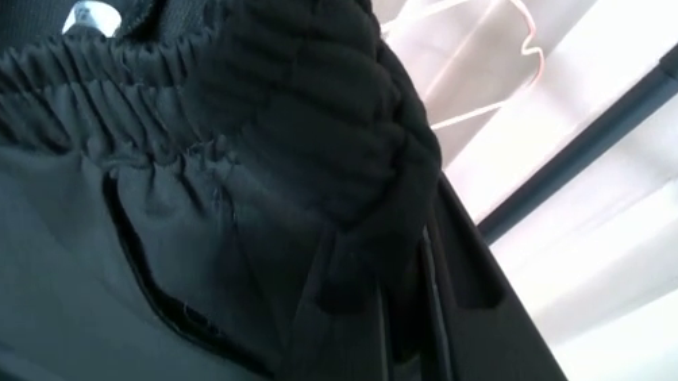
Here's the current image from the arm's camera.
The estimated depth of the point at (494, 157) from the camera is 78.6 cm.
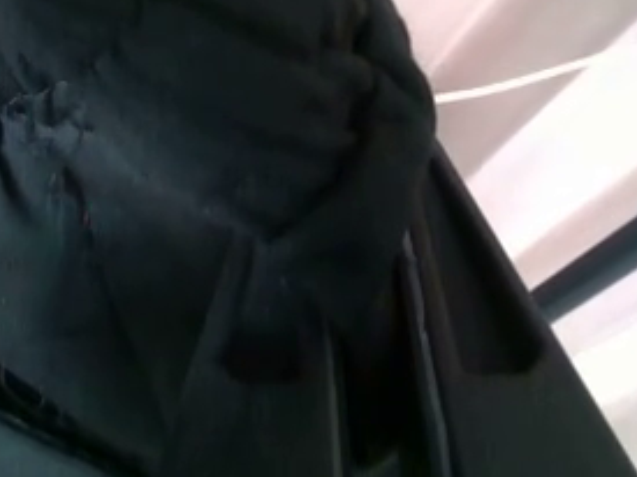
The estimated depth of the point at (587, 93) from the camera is 74.6 cm.
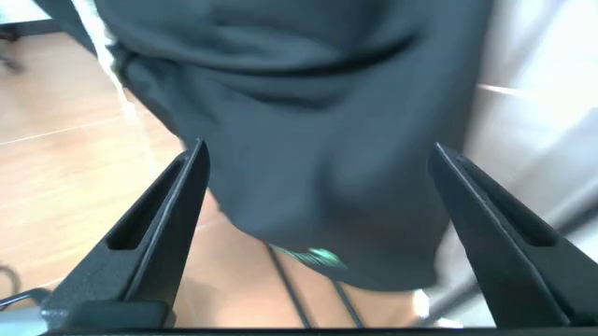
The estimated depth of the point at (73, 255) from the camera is 109.7 cm.
